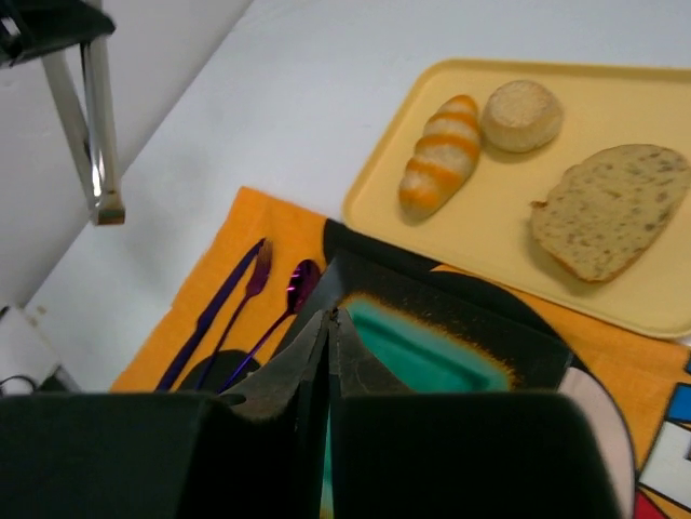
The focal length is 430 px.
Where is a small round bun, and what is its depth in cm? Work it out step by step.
Position in the image: (522, 119)
Edge pixels: (497, 88), (542, 144)
Apparent span = sqrt((542 - 497)^2 + (144 - 88)^2) = 72 px
Real span ≈ 6.3 cm
Depth = focal length * real span / apparent span = 430 * 6.3 / 72 = 37.6 cm
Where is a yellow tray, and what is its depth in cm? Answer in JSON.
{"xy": [615, 105], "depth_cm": 35.1}
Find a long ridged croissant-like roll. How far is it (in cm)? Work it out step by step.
Position in the image: (443, 162)
Edge pixels: (413, 219), (473, 100)
Apparent span = sqrt((473 - 413)^2 + (219 - 100)^2) = 133 px
Real span ≈ 12.5 cm
Depth = focal length * real span / apparent span = 430 * 12.5 / 133 = 40.4 cm
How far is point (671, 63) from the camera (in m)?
0.350
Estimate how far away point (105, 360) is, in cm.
49.7
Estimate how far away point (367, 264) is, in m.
0.369
